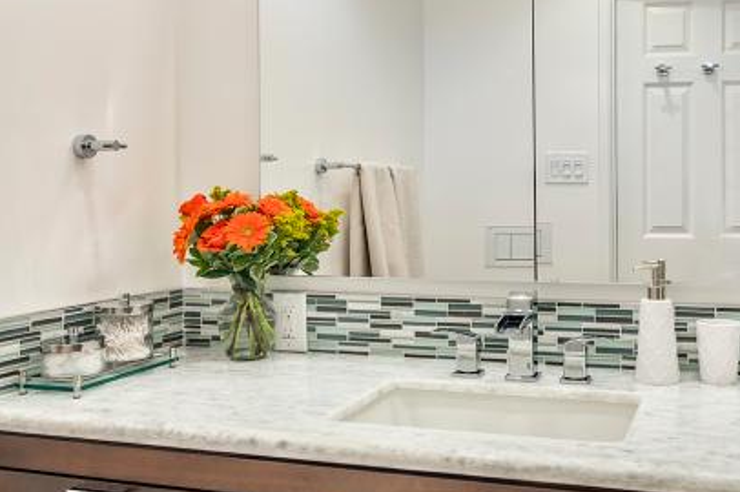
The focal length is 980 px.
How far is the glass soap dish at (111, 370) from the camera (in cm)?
185.1
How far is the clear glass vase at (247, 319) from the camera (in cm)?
214.5
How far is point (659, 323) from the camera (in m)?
1.88
